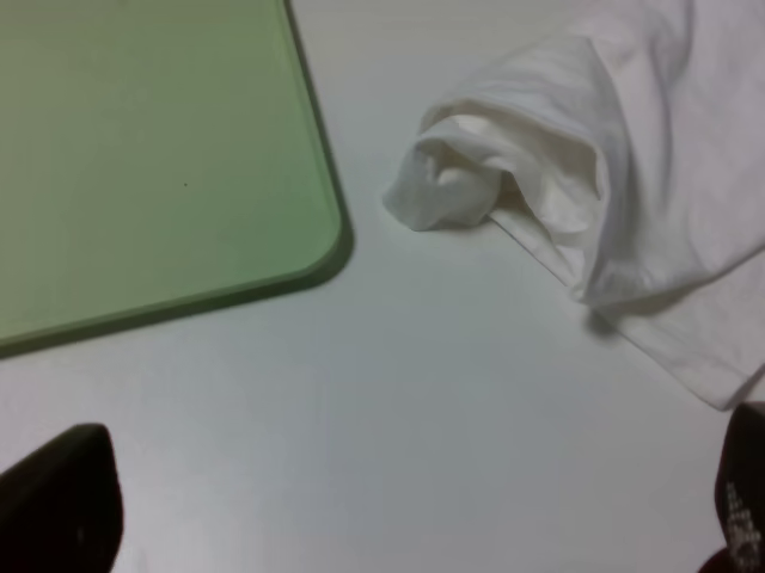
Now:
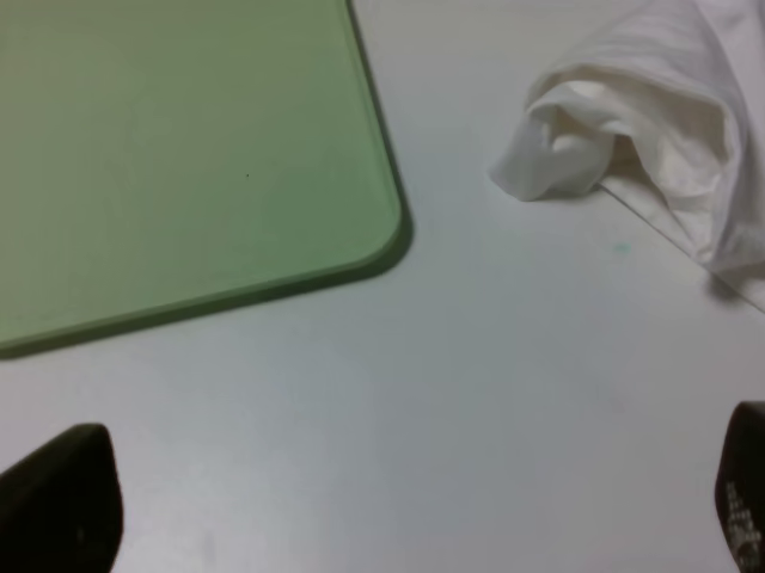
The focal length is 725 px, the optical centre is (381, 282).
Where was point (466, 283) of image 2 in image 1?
[408, 294]
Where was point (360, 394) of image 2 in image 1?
[301, 407]
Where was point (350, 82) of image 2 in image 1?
[293, 92]
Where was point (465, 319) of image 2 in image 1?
[407, 330]
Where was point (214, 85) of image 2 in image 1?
[153, 92]
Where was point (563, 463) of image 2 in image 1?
[502, 473]
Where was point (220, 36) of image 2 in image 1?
[159, 42]
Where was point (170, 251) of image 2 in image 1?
[105, 261]
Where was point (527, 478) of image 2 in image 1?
[467, 488]
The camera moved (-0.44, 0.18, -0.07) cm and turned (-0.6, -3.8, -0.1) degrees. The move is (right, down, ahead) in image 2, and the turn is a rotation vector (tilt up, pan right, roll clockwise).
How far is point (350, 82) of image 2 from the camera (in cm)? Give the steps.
In image 1: (293, 92)
Lens distortion: small
Without the rotation = (293, 92) rotated by (0.6, 3.8, 0.1) degrees = (342, 85)
Disparity in x = 342 − 350 = -8 px, too small to triangulate
Depth ≈ 40.1 cm
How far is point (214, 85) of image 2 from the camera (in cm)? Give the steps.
In image 1: (153, 92)
Lens distortion: small
Without the rotation = (153, 92) rotated by (0.6, 3.8, 0.1) degrees = (205, 87)
Disparity in x = 205 − 214 = -9 px, too small to triangulate
Depth ≈ 40.5 cm
